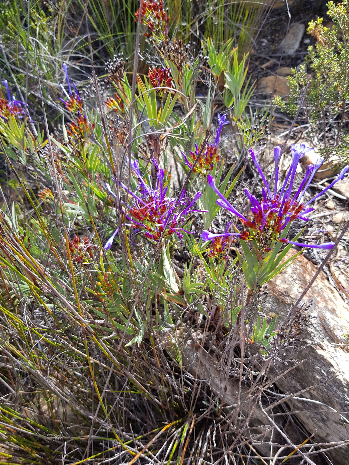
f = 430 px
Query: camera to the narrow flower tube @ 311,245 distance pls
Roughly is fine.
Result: 32 cm.
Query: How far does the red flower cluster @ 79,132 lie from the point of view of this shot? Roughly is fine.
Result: 49 cm.
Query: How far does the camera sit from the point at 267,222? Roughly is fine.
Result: 33 cm.
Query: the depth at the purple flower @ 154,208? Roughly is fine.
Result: 37 cm.
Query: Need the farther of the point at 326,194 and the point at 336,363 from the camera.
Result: The point at 326,194.
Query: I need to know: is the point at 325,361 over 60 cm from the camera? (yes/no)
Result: No.
